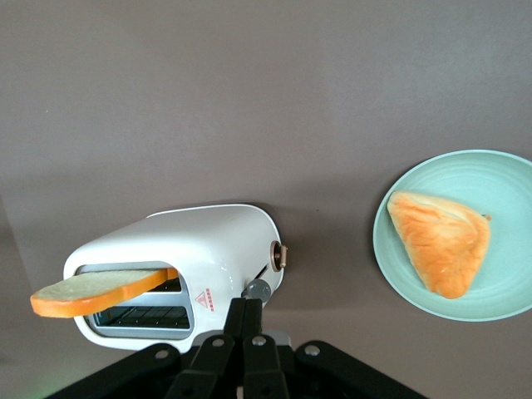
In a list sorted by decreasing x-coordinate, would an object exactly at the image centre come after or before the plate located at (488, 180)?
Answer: after
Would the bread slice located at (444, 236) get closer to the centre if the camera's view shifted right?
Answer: yes
